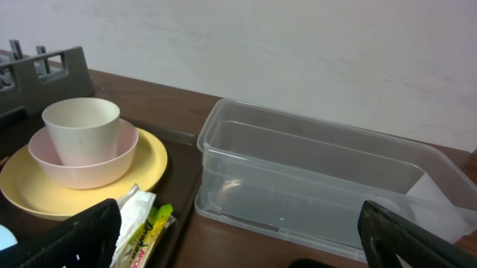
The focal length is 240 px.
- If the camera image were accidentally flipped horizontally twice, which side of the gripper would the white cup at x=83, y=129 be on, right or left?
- left
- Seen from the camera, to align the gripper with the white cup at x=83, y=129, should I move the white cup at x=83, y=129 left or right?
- right
